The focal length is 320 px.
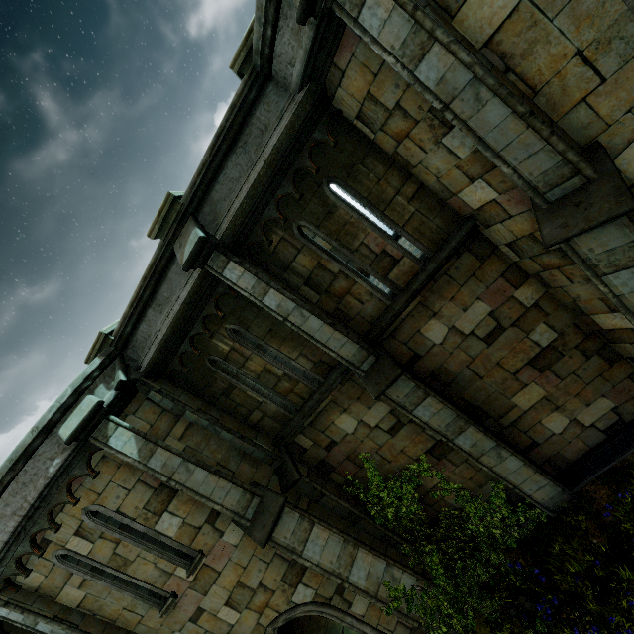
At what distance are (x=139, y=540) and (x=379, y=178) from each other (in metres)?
8.75

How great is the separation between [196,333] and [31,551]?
524cm

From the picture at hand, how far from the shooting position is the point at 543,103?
386cm

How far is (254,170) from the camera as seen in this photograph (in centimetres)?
566

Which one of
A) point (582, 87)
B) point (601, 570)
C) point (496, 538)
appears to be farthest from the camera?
point (496, 538)

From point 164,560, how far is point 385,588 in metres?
4.92

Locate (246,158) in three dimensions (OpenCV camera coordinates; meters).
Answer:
(-1.27, -2.84, 5.67)

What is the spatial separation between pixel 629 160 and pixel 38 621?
41.9 feet

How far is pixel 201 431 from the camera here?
7.52 m

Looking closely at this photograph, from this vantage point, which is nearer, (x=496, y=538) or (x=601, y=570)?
(x=601, y=570)

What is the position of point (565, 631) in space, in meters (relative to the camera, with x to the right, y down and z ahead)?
(4.58, 5.81, 5.86)

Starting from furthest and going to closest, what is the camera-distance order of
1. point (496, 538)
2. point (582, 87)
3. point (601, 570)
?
1. point (496, 538)
2. point (601, 570)
3. point (582, 87)

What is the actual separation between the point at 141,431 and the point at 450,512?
7.62 m

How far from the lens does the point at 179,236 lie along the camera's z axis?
6121 millimetres

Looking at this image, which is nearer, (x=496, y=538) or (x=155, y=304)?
(x=155, y=304)

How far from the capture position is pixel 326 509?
26.1 feet

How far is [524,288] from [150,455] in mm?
8359

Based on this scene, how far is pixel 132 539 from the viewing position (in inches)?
260

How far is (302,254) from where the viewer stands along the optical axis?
20.9 feet

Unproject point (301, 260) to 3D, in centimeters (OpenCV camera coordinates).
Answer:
(-31, -115, 641)

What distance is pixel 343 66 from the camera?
464 centimetres

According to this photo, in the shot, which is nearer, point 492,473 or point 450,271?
point 450,271

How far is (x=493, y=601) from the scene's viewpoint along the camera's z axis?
7.03m
